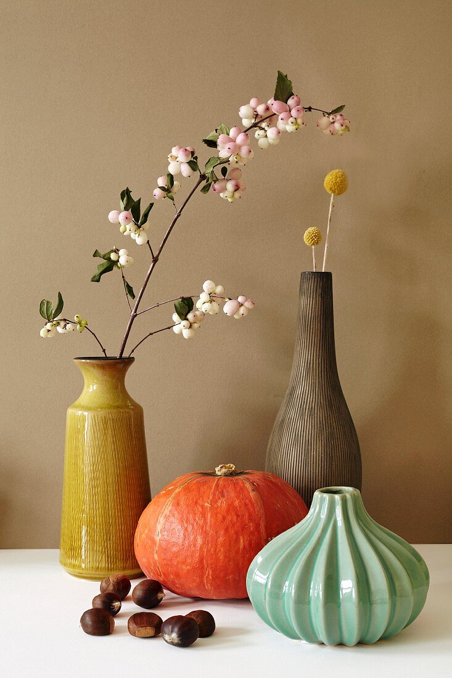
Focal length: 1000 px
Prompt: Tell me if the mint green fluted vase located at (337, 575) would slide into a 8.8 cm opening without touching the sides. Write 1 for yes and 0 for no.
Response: 0

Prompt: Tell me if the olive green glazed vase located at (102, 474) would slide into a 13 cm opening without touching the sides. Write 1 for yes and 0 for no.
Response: 1

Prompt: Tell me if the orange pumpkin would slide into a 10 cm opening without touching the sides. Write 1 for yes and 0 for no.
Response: 0

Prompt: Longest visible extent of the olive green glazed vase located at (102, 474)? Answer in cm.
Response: 23.3 cm

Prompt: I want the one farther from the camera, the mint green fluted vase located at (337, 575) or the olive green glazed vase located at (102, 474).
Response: the olive green glazed vase

